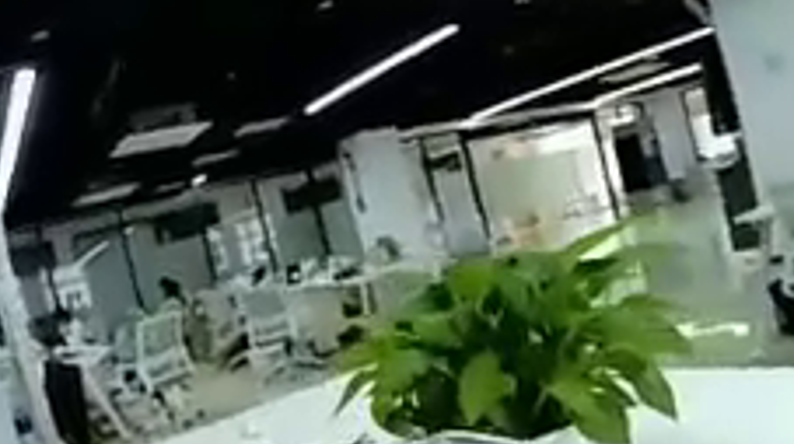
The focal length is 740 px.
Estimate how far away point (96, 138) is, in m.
5.50
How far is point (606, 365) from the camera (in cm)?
74.0
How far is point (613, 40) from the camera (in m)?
5.75
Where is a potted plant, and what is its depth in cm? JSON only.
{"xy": [519, 344], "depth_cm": 72.4}
